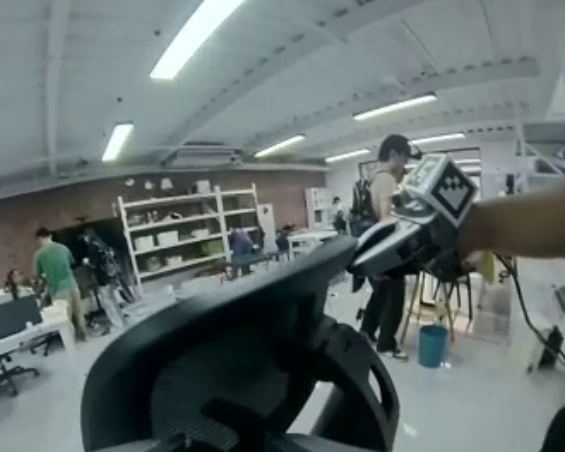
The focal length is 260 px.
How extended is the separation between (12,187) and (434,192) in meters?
5.399

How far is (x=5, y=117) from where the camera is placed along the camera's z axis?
1.886 metres

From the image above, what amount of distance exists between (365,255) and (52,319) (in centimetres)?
223.4

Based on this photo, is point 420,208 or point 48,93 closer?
point 420,208

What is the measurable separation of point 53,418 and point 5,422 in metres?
0.559

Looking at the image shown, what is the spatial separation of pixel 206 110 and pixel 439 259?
4068mm

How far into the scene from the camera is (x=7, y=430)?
0.880m

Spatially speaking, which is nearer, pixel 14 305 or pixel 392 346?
pixel 14 305

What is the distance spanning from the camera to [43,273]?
8.138 ft

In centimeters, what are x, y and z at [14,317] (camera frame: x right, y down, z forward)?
(-194.0, 53.0, 117.6)

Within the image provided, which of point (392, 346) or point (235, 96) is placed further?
point (235, 96)

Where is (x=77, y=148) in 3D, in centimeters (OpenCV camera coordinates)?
(-305.1, -145.3, 338.9)

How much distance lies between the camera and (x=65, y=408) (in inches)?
51.68

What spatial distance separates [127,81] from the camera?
97.40 inches

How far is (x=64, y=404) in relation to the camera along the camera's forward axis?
1354mm

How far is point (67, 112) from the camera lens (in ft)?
8.097

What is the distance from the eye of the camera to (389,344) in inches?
84.79

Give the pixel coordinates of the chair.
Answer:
(230, 344)
